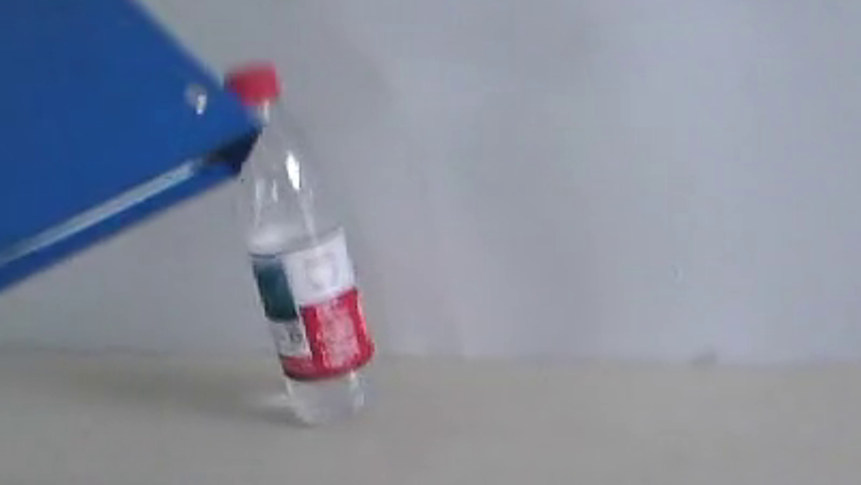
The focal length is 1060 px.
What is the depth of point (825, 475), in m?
0.58
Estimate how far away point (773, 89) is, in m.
0.63
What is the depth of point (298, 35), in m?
0.74
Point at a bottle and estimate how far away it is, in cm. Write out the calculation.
Location: (300, 257)
Endpoints: (251, 64), (340, 415)
Size in pixels = √((340 − 251)² + (415 − 64)²) = 362 px
Real size ≈ 23.9 cm
Distance from the camera = focal length × real size / size in pixels = 1060 × 23.9 / 362 = 70.0 cm
